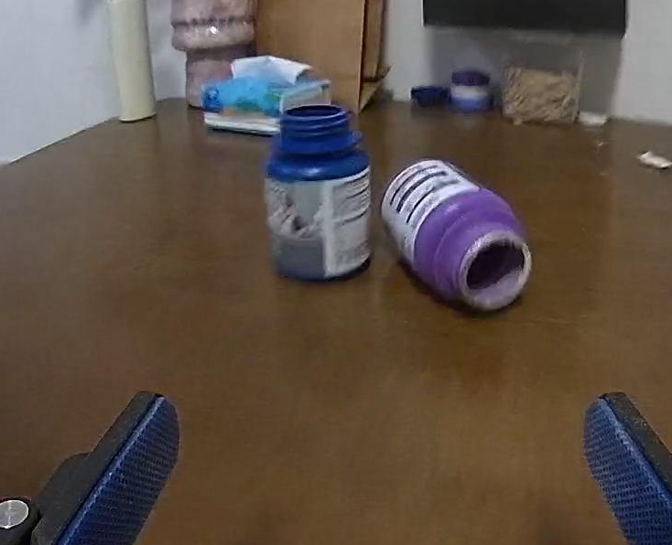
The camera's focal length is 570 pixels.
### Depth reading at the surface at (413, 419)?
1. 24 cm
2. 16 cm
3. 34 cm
1. 24 cm

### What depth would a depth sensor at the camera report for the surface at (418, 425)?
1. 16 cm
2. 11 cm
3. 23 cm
3. 23 cm

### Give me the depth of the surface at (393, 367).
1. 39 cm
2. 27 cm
2. 27 cm

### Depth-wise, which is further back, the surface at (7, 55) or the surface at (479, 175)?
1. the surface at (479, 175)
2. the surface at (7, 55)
2. the surface at (7, 55)

